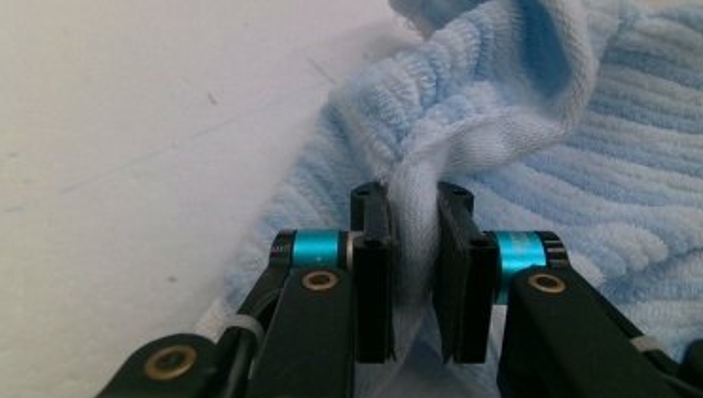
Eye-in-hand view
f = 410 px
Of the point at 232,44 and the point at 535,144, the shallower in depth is the point at 535,144.
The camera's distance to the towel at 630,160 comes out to 15.0 cm.
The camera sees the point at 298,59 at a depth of 16.6 cm.
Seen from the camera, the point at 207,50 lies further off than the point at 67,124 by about 2.7 cm.
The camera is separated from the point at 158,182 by 12.8 cm.
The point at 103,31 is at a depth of 15.7 cm.
